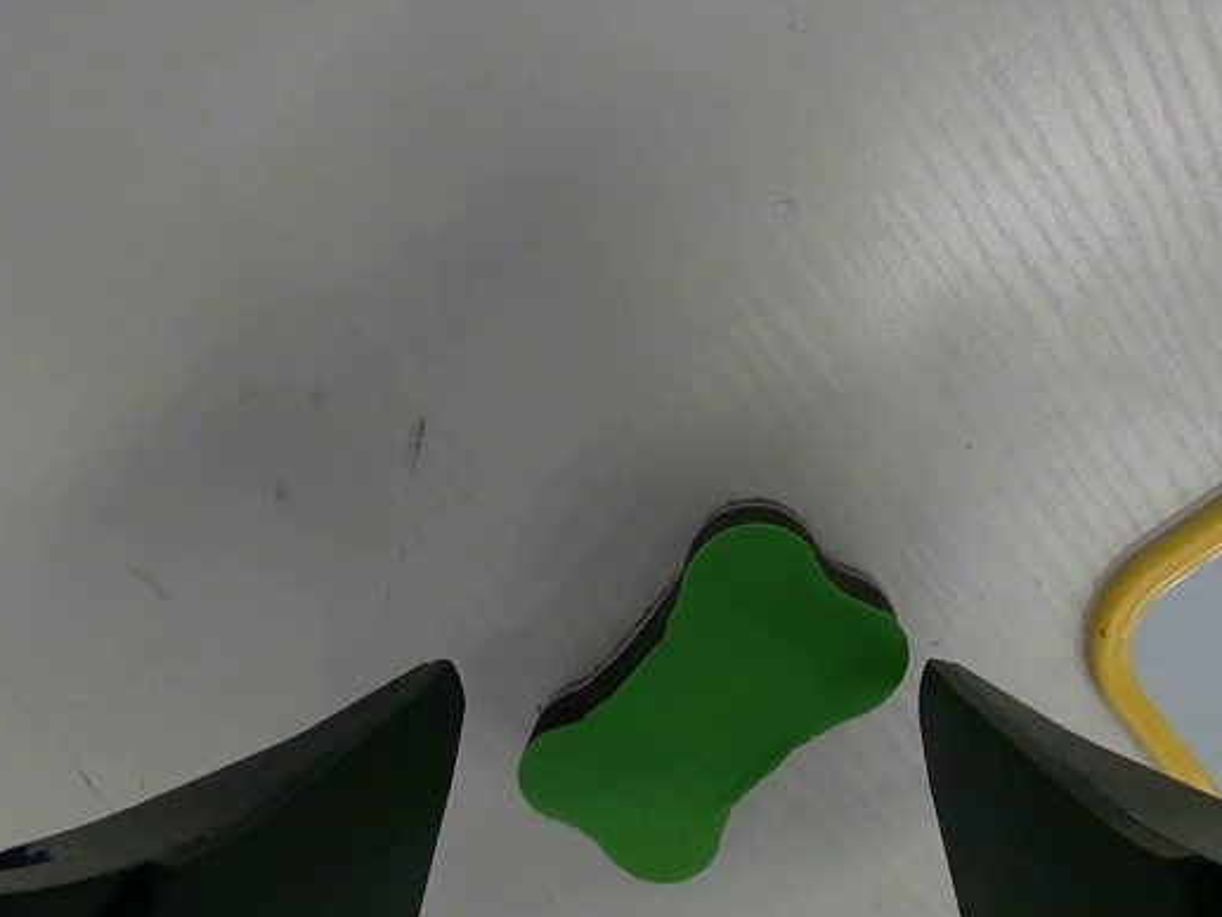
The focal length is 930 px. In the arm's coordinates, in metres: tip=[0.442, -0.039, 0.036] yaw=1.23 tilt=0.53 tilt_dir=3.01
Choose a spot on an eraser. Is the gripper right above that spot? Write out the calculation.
Eraser: at (717, 700)
Spot straight below the gripper: (695, 657)
Error right in the picture ≈ 0.003 m
Error up in the picture ≈ -0.008 m
Picture right, in the arm's axes = (cos(yaw), sin(yaw)) = (cos(1.23), sin(1.23)) = (0.334, 0.942)
Picture up, in the arm's axes = (-sin(yaw), cos(yaw)) = (-0.942, 0.334)
Move = error right × picture right + error up × picture up = 0.003 × (0.334, 0.942) + (-0.008) × (-0.942, 0.334) = (0.009, 0.000) m
Target = tip + move = (0.442, -0.039) + (0.009, 0.000) = (0.451, -0.039) m
Length of the move = √(0.009² + 0.000²) = 0.009 m
Lined up (within 0.02 m)? 0.009 < 0.02, so yes
